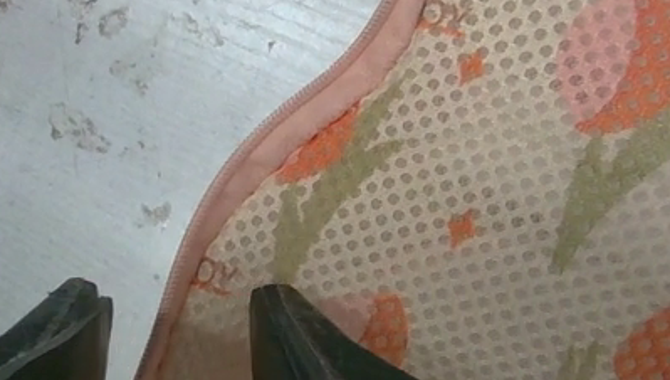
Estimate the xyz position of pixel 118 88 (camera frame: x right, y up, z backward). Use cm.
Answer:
(-6.1, 2.9, -19.9)

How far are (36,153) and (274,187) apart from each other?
94mm

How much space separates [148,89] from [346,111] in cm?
7.2

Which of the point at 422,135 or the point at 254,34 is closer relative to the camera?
the point at 422,135

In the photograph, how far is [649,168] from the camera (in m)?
0.14

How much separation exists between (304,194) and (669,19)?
71mm

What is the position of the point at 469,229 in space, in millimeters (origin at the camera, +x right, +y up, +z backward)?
(25, -8, -148)

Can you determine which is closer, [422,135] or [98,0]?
[422,135]

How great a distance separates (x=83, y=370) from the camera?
115 mm

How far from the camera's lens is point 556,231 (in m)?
0.15

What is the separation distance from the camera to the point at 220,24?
0.633 ft

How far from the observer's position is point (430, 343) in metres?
0.15

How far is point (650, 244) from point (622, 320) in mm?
15

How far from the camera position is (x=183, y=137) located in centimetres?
19.5

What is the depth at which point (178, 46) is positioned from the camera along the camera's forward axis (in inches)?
7.68

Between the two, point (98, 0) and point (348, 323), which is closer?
point (348, 323)

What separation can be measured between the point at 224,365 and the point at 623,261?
7.8cm

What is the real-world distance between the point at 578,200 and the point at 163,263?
10.6 cm

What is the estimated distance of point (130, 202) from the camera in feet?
0.65

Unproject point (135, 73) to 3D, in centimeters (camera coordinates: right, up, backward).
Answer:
(-5.6, 3.3, -19.8)

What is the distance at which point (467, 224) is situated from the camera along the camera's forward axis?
5.81 inches
